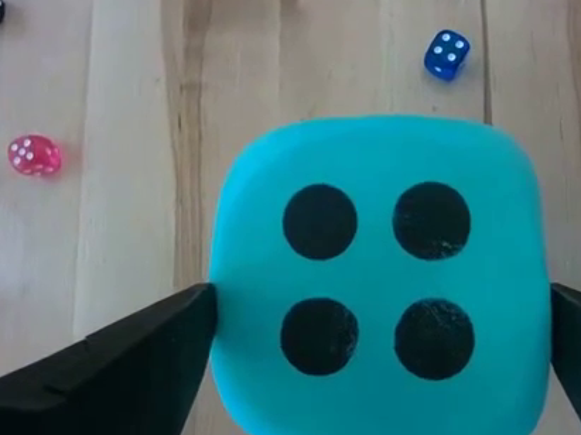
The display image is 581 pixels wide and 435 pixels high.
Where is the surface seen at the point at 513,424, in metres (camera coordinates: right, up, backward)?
(0.045, -0.042, -0.088)

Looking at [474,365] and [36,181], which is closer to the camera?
[474,365]

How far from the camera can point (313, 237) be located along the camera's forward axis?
102 mm

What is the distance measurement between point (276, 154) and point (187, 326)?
0.04 meters

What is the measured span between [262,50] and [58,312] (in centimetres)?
14.2

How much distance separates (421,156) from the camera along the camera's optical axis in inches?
3.89

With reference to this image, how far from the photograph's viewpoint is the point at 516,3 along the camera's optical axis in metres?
0.18

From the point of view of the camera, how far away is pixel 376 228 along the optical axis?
0.10 meters

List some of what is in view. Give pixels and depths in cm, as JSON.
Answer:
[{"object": "teal die", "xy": [375, 290], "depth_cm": 9.7}]

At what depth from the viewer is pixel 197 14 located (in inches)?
8.19

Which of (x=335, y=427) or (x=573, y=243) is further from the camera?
(x=573, y=243)

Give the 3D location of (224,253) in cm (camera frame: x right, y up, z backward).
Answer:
(-1.5, -0.8, -10.6)

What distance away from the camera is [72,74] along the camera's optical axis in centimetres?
21.7

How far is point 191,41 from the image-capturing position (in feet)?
0.68

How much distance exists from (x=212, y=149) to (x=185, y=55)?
0.04 metres

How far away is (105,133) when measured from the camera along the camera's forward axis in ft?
0.69

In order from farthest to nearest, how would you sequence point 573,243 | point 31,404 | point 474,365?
1. point 573,243
2. point 474,365
3. point 31,404

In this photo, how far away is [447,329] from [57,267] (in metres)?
0.17
